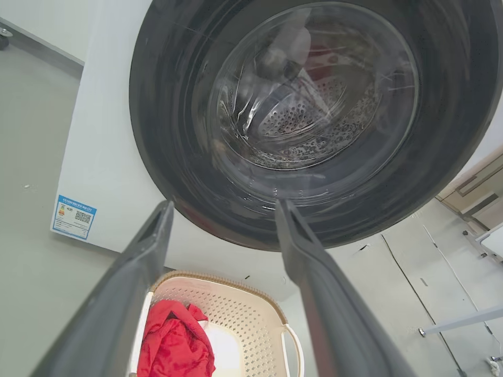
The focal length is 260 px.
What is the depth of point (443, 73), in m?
0.29
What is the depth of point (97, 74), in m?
0.32
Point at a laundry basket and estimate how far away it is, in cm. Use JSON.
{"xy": [241, 310], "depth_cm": 55.8}
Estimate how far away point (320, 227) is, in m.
0.45
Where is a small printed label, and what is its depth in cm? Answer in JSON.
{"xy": [74, 216], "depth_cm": 49.0}
